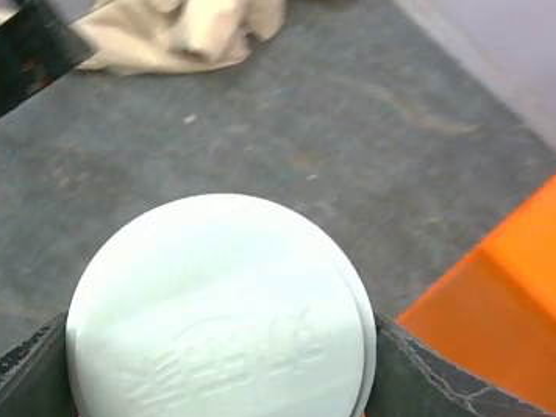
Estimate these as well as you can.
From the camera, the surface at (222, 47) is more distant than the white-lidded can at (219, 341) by 503 mm.
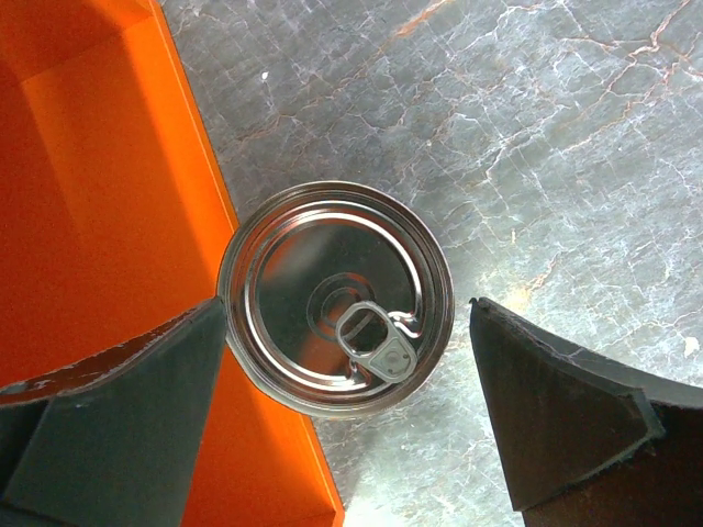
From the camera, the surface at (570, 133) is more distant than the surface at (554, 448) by 143 mm.
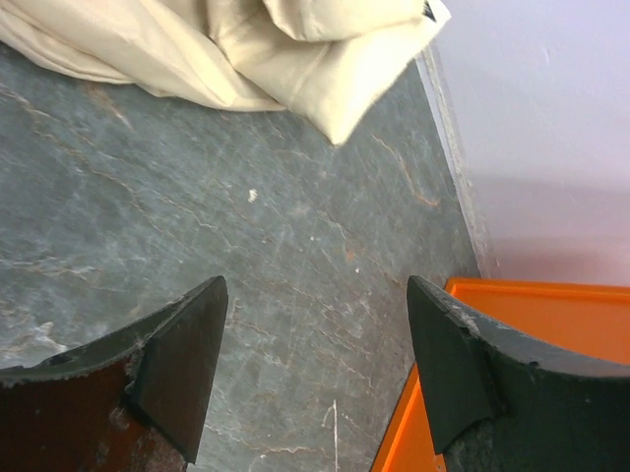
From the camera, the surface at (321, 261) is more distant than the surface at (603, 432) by 293 mm.
